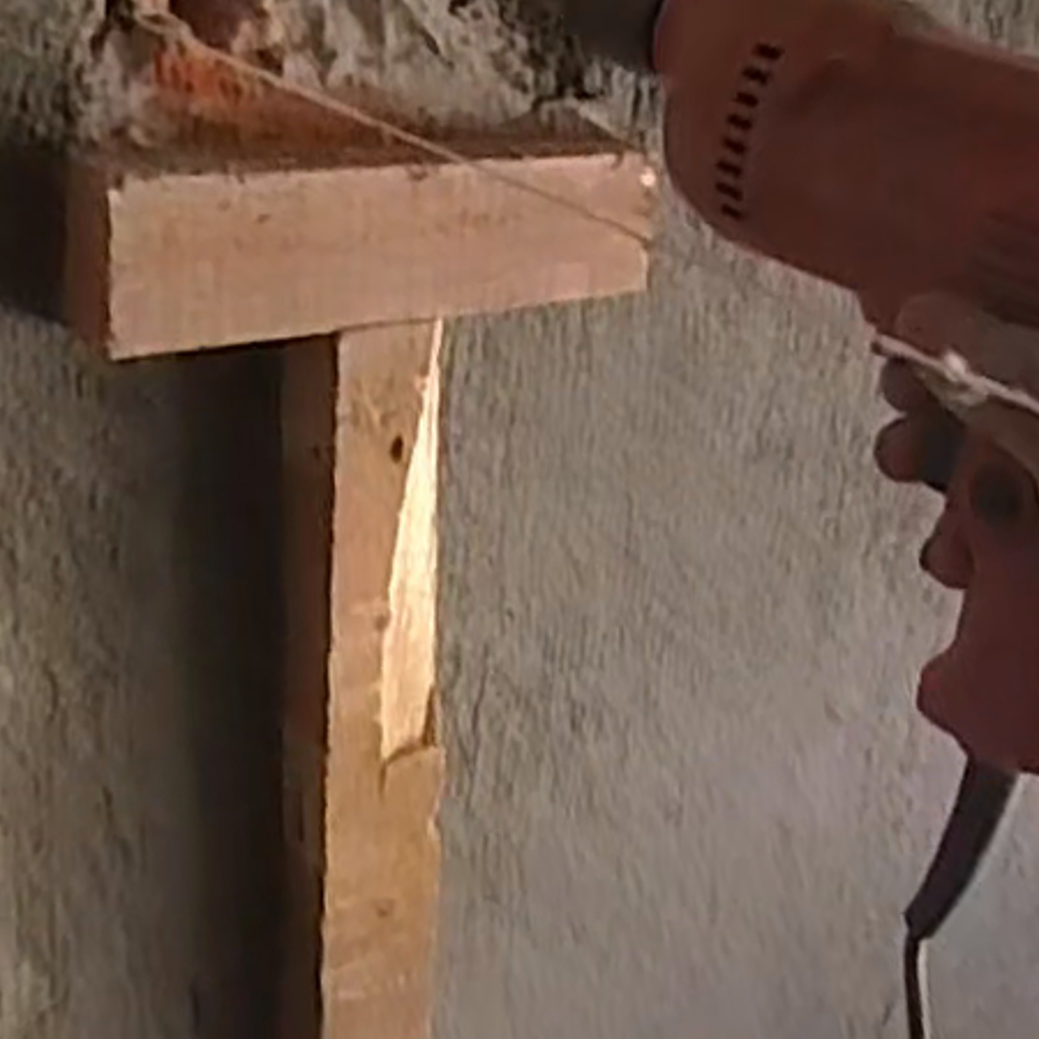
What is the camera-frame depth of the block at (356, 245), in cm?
52.2
